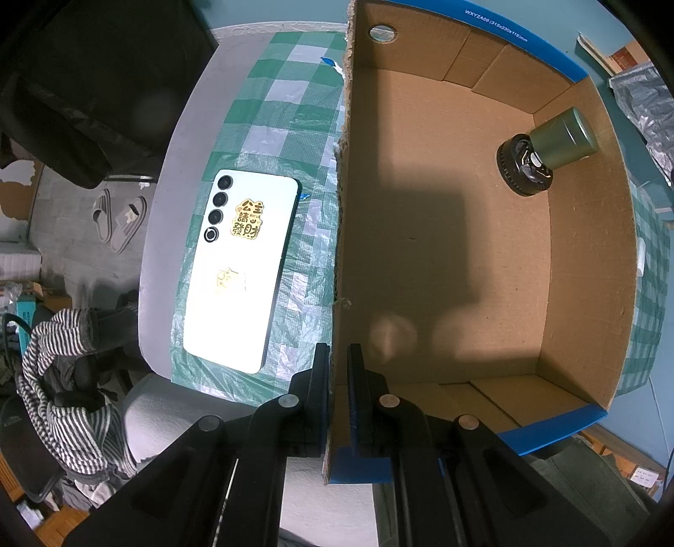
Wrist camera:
the spot at (397, 245) distance from viewpoint: 19.7 centimetres
the spot at (444, 404) camera depth: 16.9 centimetres
the spot at (131, 220) compared to the spot at (207, 295), nearer: the spot at (207, 295)
estimated 3D distance, the spot at (387, 67) to the spot at (524, 294): 25.8 centimetres
the spot at (387, 67) distance from lens: 18.2 centimetres
